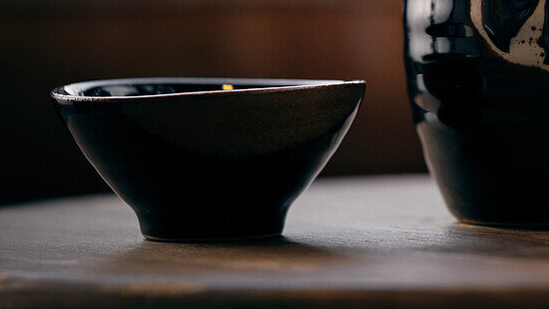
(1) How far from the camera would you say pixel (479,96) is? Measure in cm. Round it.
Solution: 52
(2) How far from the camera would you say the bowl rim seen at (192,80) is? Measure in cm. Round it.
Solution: 56
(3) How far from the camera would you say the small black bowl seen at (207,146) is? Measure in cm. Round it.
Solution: 50
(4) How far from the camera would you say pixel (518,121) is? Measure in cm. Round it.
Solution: 52
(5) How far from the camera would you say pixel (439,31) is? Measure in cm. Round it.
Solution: 53
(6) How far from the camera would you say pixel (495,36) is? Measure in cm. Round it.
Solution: 52
